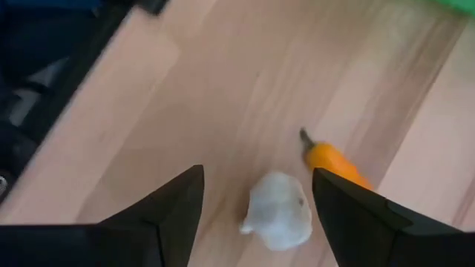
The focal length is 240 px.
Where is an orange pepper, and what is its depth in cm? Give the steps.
Pixel: (323, 156)
Endpoints: (305, 148), (372, 186)
Span in pixels = sqrt((372 - 305)^2 + (186 - 148)^2) = 77 px
Physical span ≈ 4.2 cm
Distance = focal length * physical span / span in pixels = 240 * 4.2 / 77 = 13.1 cm
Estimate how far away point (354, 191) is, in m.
0.080
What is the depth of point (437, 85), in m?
0.139
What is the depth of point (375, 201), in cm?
7.4
